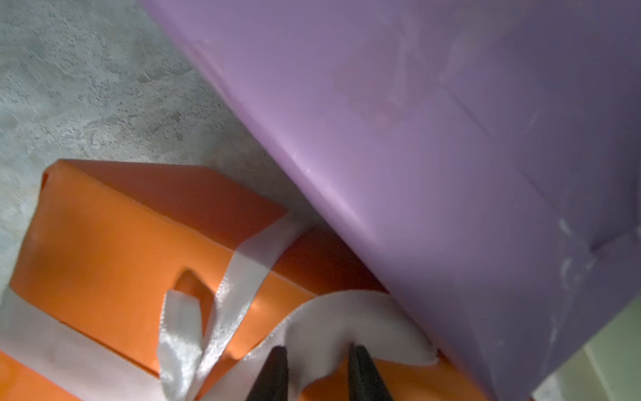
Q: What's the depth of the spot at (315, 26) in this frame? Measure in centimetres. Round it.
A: 7 cm.
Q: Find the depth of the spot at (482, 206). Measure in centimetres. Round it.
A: 7 cm.
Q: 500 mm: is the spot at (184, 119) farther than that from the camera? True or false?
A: False.
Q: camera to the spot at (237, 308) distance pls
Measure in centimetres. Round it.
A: 10 cm.
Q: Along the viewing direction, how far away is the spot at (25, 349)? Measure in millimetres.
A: 106 mm.
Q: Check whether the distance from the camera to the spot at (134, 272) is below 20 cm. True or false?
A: True.
